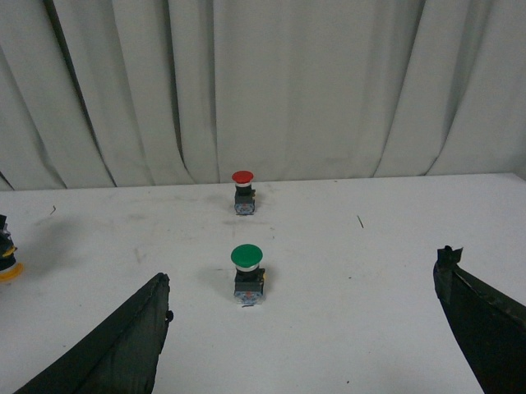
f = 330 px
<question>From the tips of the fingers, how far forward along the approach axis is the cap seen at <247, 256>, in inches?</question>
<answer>9.2 inches.</answer>
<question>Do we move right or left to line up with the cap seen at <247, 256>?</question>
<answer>Left.</answer>
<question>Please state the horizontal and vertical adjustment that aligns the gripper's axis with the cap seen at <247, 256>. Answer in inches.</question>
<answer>1.1 inches to the left, then 7.4 inches down.</answer>
